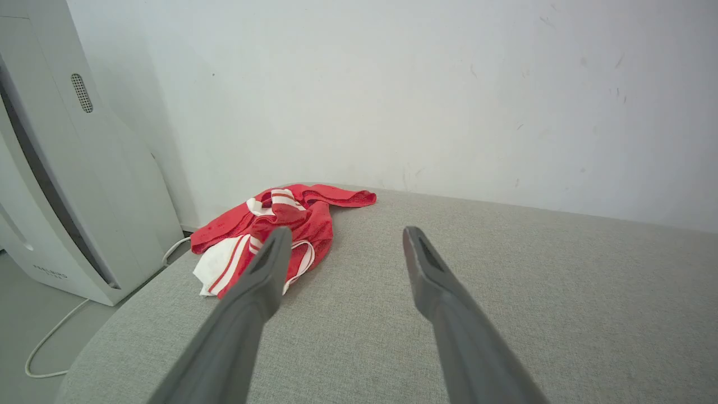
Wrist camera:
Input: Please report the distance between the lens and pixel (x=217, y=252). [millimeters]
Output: 341 millimeters
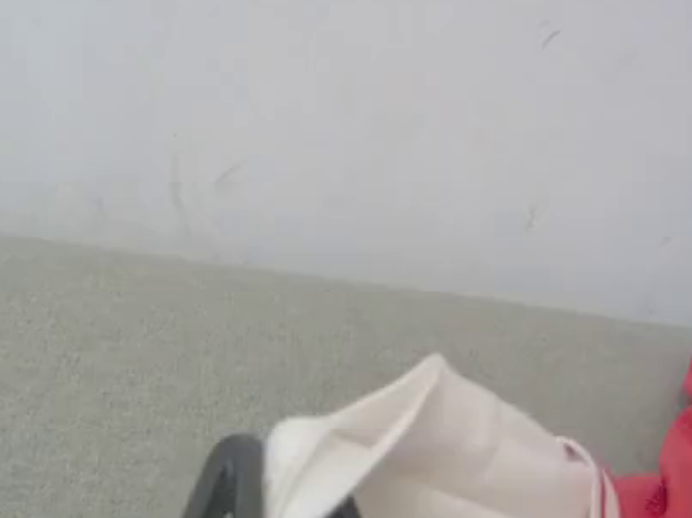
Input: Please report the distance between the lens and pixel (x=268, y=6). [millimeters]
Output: 581 millimeters
